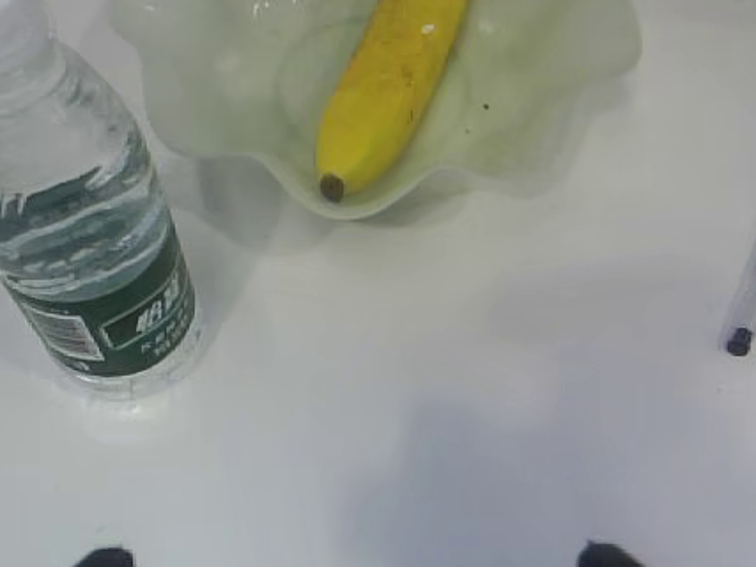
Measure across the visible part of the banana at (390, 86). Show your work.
True span ≈ 3.7 cm
Endpoints: (349, 66), (427, 104)
Span in pixels = √((427 - 349)² + (104 - 66)²) = 87 px
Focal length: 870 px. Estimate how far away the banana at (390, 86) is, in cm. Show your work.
Distance = focal length × true span / span in pixels = 870 × 3.7 / 87 = 37.0 cm
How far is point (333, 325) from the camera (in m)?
0.359
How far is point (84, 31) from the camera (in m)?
0.435
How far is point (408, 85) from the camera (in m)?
0.370
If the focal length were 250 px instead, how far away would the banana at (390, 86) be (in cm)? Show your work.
Distance = focal length × true span / span in pixels = 250 × 3.7 / 87 = 10.6 cm
